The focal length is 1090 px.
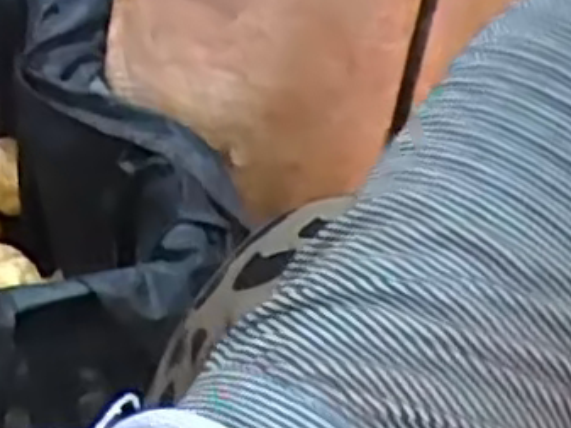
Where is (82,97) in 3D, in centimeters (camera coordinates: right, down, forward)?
(-14.2, -8.2, 75.9)

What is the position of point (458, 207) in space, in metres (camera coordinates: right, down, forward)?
(0.044, -0.002, 0.293)

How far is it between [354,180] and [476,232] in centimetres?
53.7

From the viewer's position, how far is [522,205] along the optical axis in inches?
11.49

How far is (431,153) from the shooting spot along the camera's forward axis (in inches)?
11.99

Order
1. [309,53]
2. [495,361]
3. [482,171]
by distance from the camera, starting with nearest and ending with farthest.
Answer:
1. [495,361]
2. [482,171]
3. [309,53]

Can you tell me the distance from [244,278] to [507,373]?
0.435 feet

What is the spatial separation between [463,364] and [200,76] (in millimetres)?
521

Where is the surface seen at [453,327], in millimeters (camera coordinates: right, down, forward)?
(40, 27, 271)

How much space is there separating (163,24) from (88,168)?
11.8cm

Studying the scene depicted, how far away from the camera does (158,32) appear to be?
0.787 m

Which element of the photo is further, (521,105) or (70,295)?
(70,295)

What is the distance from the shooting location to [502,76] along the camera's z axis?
31.2 cm

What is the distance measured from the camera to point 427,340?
26.9 cm

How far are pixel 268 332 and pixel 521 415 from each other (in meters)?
0.063

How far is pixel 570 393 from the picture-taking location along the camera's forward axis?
279 millimetres

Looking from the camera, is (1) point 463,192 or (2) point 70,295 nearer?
(1) point 463,192

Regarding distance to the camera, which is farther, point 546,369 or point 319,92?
point 319,92

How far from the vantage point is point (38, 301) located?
1.979 ft

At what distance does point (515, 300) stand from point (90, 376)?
47.1 cm

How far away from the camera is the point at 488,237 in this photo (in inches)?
11.31

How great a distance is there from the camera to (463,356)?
26.8cm

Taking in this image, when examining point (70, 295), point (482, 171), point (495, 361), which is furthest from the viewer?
point (70, 295)
